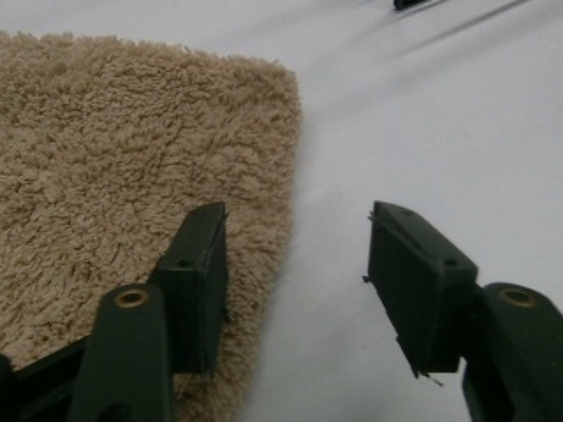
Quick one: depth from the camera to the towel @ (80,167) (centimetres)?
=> 12.4 centimetres.
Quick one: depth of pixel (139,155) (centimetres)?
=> 12.6 centimetres.
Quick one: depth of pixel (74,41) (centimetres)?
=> 13.3 centimetres.
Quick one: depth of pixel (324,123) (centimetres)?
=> 15.7 centimetres.
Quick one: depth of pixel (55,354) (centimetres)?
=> 6.3 centimetres.
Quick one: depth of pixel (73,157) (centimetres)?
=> 12.4 centimetres.
